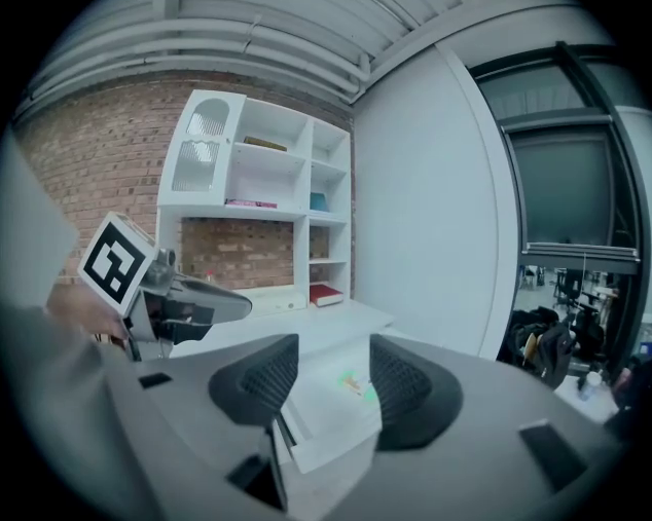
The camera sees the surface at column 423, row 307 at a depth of 82.3 cm.
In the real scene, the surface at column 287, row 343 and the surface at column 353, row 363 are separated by 58.5 cm, point to point.
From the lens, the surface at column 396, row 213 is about 96.8 cm away.
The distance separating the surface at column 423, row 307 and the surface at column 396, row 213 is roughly 63.6 cm.
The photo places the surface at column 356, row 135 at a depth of 125.2 cm.
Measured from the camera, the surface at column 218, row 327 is 54.9 cm away.
